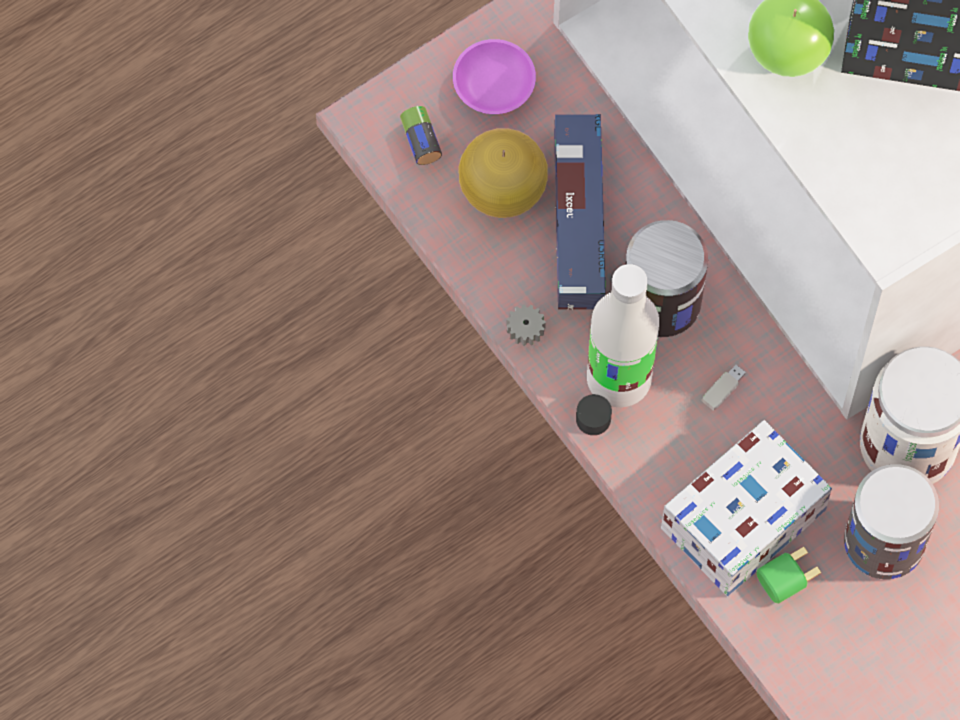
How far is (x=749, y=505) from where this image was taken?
3293mm

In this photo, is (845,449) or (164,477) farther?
(164,477)

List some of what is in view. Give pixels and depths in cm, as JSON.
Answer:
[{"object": "battery", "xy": [421, 135], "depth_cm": 346.6}, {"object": "cap", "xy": [593, 414], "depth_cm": 336.9}]

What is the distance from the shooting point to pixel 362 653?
163.89 inches

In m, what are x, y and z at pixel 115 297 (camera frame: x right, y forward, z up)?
(-0.427, 4.320, 0.073)

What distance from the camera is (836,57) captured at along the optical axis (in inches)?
125.28

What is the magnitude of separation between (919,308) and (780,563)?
27.2cm

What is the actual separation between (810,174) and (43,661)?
1.37m

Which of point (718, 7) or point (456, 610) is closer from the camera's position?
point (718, 7)

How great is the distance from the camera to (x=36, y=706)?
13.577 feet

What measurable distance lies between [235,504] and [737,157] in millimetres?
980

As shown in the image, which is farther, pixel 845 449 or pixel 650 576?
pixel 650 576

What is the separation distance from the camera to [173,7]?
4460 millimetres

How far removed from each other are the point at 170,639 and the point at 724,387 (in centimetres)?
100.7

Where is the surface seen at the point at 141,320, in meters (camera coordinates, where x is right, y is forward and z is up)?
(-0.395, 4.310, 0.046)

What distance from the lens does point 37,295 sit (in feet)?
14.18

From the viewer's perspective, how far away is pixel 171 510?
4.22m

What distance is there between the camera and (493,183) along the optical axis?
11.156ft
